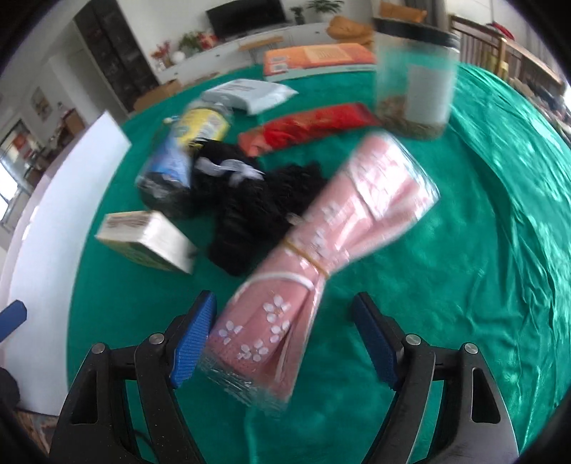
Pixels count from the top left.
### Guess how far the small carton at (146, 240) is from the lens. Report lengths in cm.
11.7 centimeters

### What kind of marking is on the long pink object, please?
Small white marks

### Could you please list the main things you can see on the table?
A pink patterned item, a black bundle, a small box, a blue item, a red item, a clear cup and a white container

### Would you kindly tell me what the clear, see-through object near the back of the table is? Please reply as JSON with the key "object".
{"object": "cup"}

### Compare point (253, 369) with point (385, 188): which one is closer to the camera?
Point (253, 369)

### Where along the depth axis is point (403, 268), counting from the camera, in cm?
11.9 centimeters

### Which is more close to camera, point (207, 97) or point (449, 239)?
Point (449, 239)

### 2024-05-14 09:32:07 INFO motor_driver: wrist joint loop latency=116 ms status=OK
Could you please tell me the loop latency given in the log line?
116 ms

